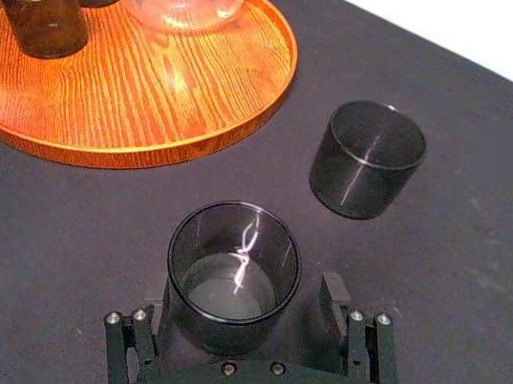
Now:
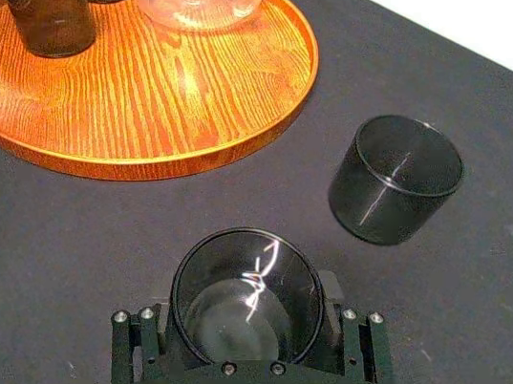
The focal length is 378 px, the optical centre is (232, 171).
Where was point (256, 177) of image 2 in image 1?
[242, 162]
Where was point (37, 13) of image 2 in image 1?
[32, 17]
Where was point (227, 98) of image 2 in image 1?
[214, 93]
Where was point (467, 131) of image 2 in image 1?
[435, 117]
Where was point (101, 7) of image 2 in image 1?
[92, 10]
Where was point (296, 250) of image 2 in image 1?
[278, 217]
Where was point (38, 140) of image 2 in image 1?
[38, 134]
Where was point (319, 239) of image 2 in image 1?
[301, 215]
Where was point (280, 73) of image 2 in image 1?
[262, 68]
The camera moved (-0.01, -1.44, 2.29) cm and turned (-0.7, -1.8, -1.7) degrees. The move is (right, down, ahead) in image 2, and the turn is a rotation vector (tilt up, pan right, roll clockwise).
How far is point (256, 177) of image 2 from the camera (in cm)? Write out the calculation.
In image 1: (242, 162)
Lens distortion: small
With the camera's turn undone = (242, 162) rotated by (0.7, 1.8, 1.7) degrees = (254, 158)
Parallax in y = 158 - 177 = -19 px
Pixels from centre = 158 - 171 = -13 px
Depth = (focal length * move down - pixels from centre * move ahead) / parallax = (378 * (-1.44) - (-13) * 2.29) / (-19) = (-544.32 - (-29.77)) / (-19) = -514.55 / (-19) = 27.1 cm
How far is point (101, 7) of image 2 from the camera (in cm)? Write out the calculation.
In image 1: (92, 10)
Lens distortion: small
With the camera's turn undone = (92, 10) rotated by (0.7, 1.8, 1.7) degrees = (110, 2)
Parallax in x = 110 - 101 = 9 px, too small to triangulate
Estimated depth: about 40.5 cm
